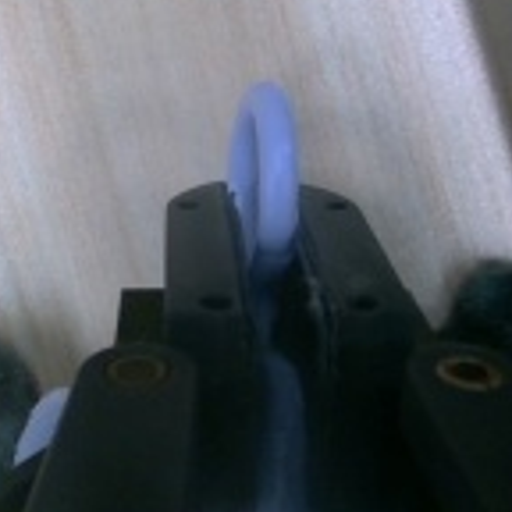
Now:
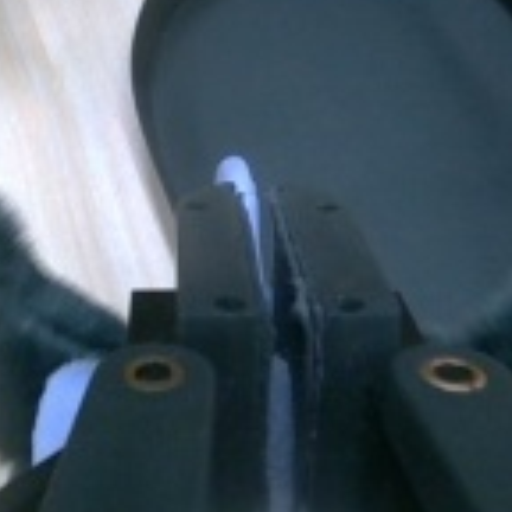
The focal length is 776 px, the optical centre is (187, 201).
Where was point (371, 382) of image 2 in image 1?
on the gripper
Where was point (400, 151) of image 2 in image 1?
out of view
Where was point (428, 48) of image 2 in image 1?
out of view
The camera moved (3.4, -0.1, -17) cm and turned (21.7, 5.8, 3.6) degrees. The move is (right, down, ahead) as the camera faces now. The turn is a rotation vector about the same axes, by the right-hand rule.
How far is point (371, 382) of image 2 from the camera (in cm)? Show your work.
Same point in image 1: it moves with the camera, so can't triangulate
Depth by eye: about 7.6 cm
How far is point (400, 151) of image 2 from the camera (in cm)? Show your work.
Same point in image 1: out of view, so can't triangulate
Depth by eye: about 28.0 cm
